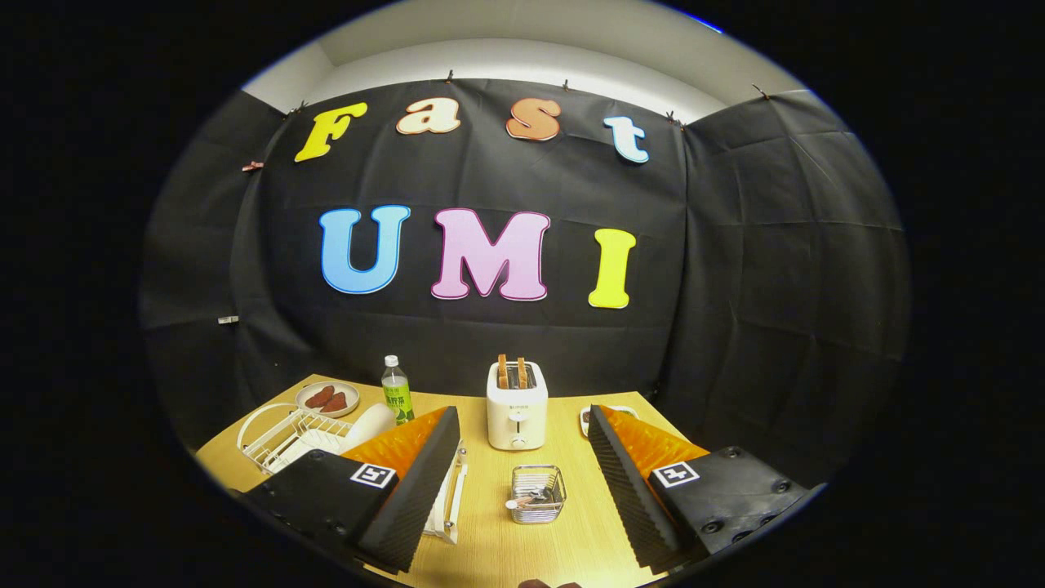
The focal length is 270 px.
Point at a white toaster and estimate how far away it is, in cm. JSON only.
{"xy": [517, 405], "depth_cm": 46.1}
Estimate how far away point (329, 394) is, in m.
0.55
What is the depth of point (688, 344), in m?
0.93
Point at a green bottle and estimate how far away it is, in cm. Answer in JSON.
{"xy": [397, 390], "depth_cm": 49.7}
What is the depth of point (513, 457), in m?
0.47
